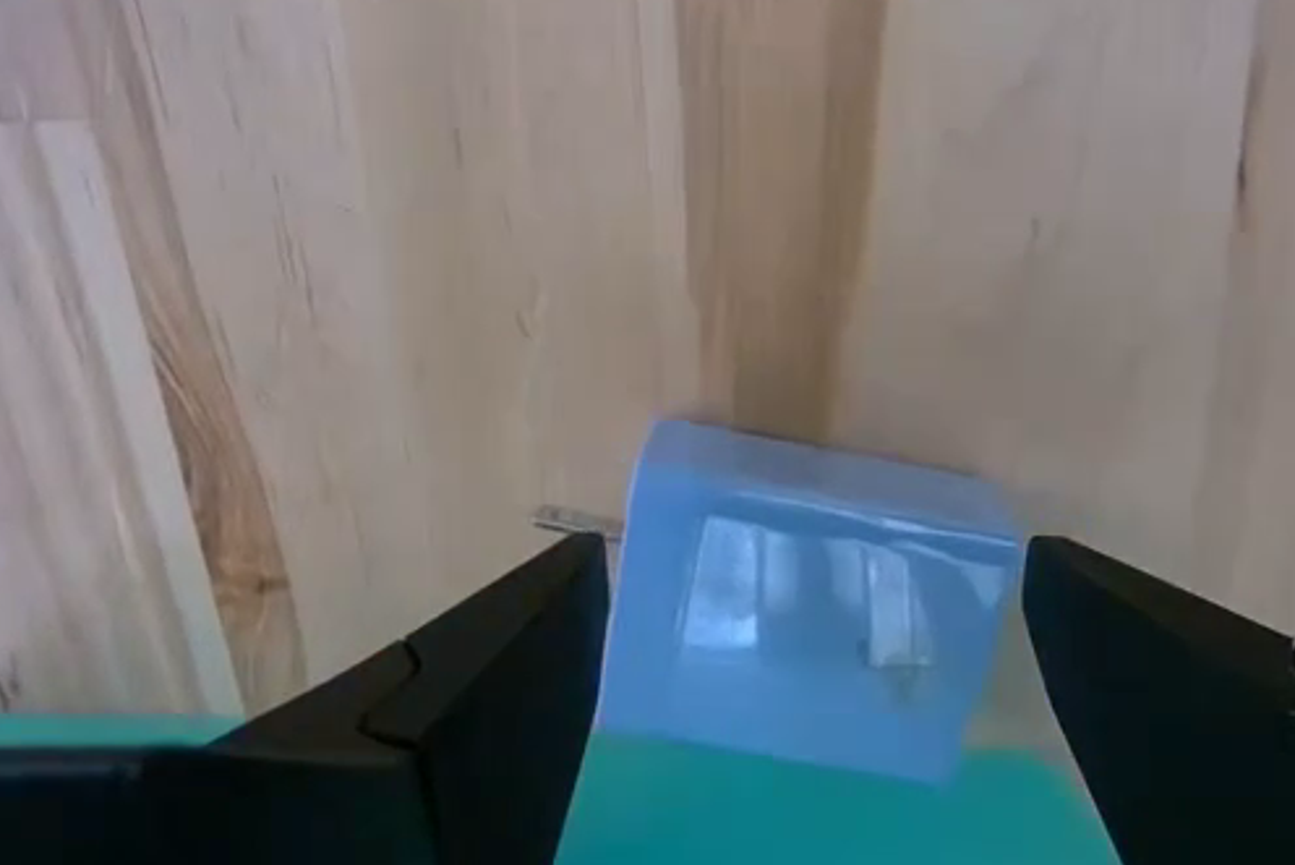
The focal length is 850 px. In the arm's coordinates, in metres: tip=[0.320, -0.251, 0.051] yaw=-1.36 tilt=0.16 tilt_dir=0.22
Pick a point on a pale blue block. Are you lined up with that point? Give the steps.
Pale blue block: at (808, 602)
Where the gripper would land: (804, 535)
Offset right in the image ≈ 0.001 m
Offset up in the image ≈ -0.011 m
Image right, in the arm's axes = (cos(yaw), sin(yaw)) = (cos(-1.36), sin(-1.36)) = (0.209, -0.978)
Image up, in the arm's axes = (-sin(yaw), cos(yaw)) = (0.978, 0.209)
Move = offset right × image right + offset up × image up = 0.001 × (0.209, -0.978) + (-0.011) × (0.978, 0.209) = (-0.011, -0.003) m
New position = tip + move = (0.320, -0.251) + (-0.011, -0.003) = (0.309, -0.254) m
Distance to move = √((-0.011)² + (-0.003)²) = 0.011 m
Lined up (within 0.02 m)? 0.011 < 0.02, so yes
